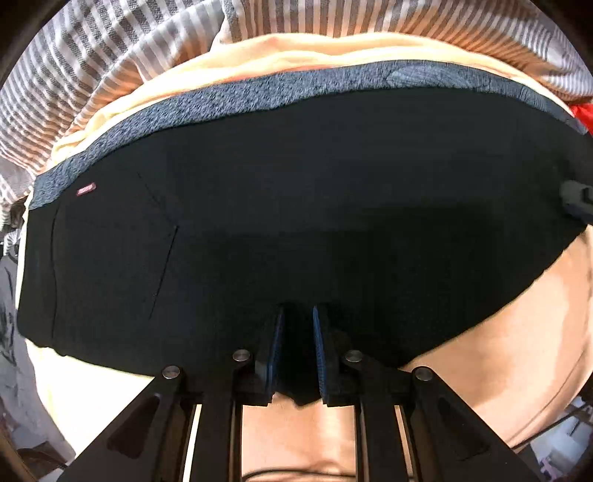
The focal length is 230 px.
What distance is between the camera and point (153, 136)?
0.131m

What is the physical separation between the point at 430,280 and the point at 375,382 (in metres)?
0.078

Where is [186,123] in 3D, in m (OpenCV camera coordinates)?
(-0.079, -0.091, 0.131)

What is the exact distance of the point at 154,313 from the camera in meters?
0.115

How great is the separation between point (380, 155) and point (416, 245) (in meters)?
0.057

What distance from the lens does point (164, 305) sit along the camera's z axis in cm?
11.6

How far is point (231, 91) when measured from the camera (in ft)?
0.417

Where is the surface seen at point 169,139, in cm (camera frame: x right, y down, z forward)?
(-9.0, -8.0, 13.1)

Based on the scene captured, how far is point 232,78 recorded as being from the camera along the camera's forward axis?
5.34 inches

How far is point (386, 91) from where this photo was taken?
122 mm

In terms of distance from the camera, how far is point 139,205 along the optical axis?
122 mm

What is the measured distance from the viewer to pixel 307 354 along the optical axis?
11.1cm

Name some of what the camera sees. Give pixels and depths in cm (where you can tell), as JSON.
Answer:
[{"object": "grey speckled waistband", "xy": [259, 92], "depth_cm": 12.7}, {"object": "peach sheet", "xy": [500, 352]}, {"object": "cable", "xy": [278, 471]}, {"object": "grey-and-white striped cloth", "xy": [92, 66]}, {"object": "small red label", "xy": [85, 189]}]

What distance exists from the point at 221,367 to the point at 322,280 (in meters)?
0.067

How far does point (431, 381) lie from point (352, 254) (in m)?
0.075
